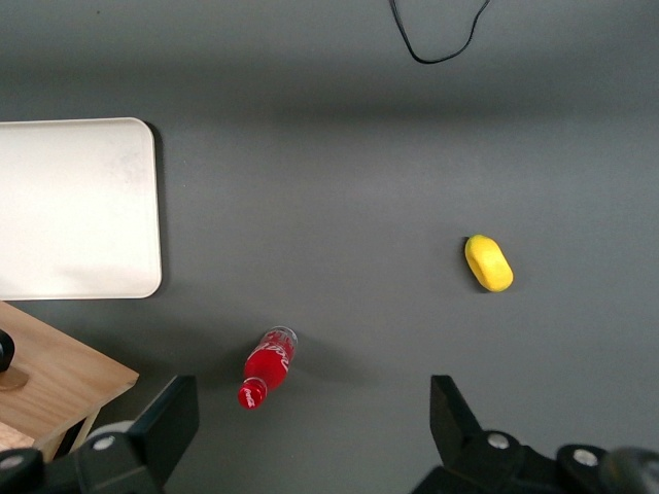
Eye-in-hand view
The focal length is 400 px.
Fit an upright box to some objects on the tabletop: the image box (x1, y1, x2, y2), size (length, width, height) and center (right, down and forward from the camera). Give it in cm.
red soda bottle: [238, 326, 298, 410]; [4.7, 4.1, 19.1]; [-7.2, 14.2, 51.3] cm
yellow lemon: [464, 235, 514, 292]; [8.1, 4.3, 5.4]; [22.1, 2.2, 56.1] cm

